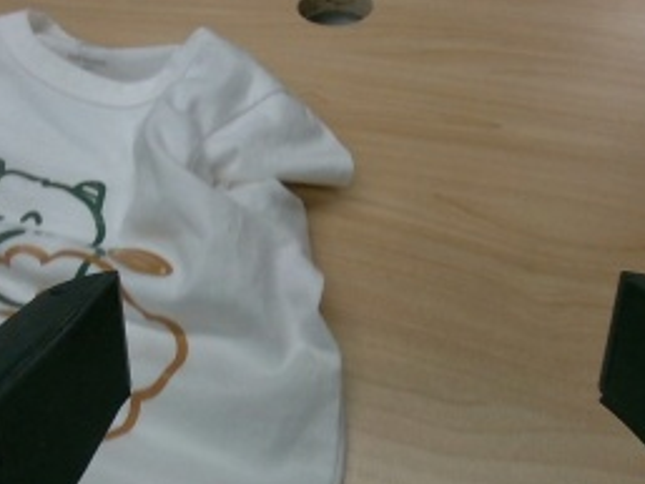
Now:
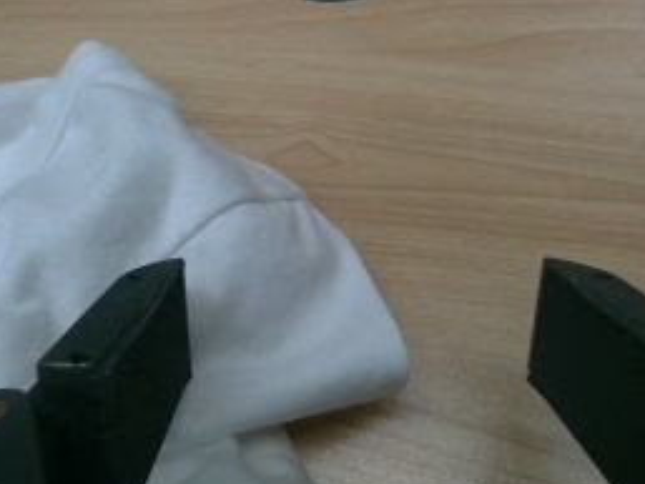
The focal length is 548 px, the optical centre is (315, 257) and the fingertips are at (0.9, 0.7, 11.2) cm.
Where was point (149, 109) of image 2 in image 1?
[240, 52]
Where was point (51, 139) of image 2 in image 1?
[179, 74]
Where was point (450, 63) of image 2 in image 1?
[392, 60]
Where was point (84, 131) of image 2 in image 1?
[202, 66]
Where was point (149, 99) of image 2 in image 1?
[238, 51]
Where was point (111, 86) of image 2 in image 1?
[219, 44]
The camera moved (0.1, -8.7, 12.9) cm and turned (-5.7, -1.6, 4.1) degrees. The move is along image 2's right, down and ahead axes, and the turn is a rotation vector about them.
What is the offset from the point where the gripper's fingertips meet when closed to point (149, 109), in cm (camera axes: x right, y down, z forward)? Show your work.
Same point in image 1: (240, 52)
Lens distortion: small
Without the rotation = (240, 52) rotated by (5.7, 1.6, -4.1) degrees = (236, -6)
Parallax in y = -6 − 109 = -115 px
Pixels from centre = -6 − 257 = -263 px
Depth = (focal length × move down − pixels from centre × move ahead) ÷ parallax = (548 × (-8.7) − (-263) × 12.9) ÷ (-115) = (-4767.6 − (-3392.7)) ÷ (-115) = -1374.9 ÷ (-115) = 12.0 cm
Right of the camera = (x − centre x) × depth ÷ focal length = (149 − 315) × 12.0 ÷ 548 = -3.6 cm
Down from the camera = (y − centre y) × depth ÷ focal length = (109 − 257) × 12.0 ÷ 548 = -3.2 cm
From the fingertips = (right, down, depth) − fingertips = (-3.6, -3.2, 12.0) − (0.9, 0.7, 11.2) = (-4.5, -3.9, 0.8) cm
Would closing now pinch that exact spot? no
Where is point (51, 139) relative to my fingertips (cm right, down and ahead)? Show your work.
Same point in image 1: (179, 74)
Lens distortion: small
Without the rotation = (179, 74) rotated by (5.7, 1.6, -4.1) degrees = (175, 23)
Parallax in x = 175 − 51 = 124 px
Pixels from centre = 175 − 315 = -140 px
Depth = (focal length × move right − pixels from centre × move ahead) ÷ parallax = (548 × 0.1 − (-140) × 12.9) ÷ 124 = (54.8 − (-1806)) ÷ 124 = 1860.8 ÷ 124 = 15.0 cm
Right of the camera = (x − centre x) × depth ÷ focal length = (51 − 315) × 15.0 ÷ 548 = -7.2 cm
Down from the camera = (y − centre y) × depth ÷ focal length = (139 − 257) × 15.0 ÷ 548 = -3.2 cm
From the fingertips = (right, down, depth) − fingertips = (-7.2, -3.2, 15.0) − (0.9, 0.7, 11.2) = (-8.1, -3.9, 3.8) cm
Would closing now pinch that exact spot? no
